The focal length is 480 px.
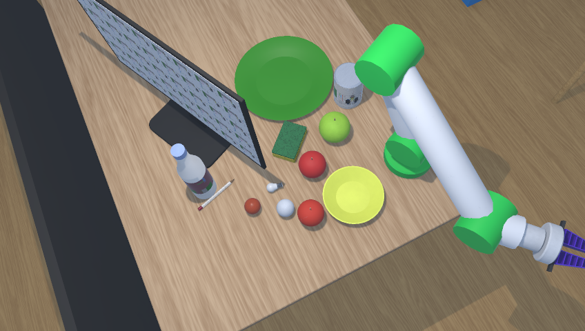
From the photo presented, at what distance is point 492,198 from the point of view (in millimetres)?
983

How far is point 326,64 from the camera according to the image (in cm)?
128.5

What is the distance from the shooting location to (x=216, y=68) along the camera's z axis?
132.9cm

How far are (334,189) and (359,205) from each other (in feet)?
0.232

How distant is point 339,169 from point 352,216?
0.384ft

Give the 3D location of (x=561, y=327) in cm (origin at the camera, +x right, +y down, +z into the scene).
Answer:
(90.5, 54.6, 160.5)

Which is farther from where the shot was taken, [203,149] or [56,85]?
[56,85]

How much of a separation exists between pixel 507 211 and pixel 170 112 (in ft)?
2.807

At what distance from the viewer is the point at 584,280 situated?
5.435ft

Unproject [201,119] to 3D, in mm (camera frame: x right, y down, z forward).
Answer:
(-217, -110, 1143)

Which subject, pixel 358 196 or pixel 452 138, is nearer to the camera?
pixel 452 138

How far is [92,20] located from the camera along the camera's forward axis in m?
1.097

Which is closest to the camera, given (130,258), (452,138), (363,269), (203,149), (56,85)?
(452,138)

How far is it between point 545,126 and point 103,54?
1.633 metres

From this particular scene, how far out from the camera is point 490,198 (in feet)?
3.199

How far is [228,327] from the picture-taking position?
106.3 cm

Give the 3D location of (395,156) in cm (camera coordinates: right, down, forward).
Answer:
(24.0, -2.2, 110.9)

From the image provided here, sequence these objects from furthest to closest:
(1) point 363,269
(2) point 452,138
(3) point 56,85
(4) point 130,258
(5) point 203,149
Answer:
(1) point 363,269 > (3) point 56,85 > (4) point 130,258 > (5) point 203,149 > (2) point 452,138

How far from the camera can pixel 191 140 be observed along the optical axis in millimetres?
1238

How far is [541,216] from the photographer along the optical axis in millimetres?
1751

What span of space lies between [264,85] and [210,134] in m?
0.199

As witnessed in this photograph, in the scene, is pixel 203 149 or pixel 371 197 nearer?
pixel 371 197

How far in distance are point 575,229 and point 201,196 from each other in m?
1.373
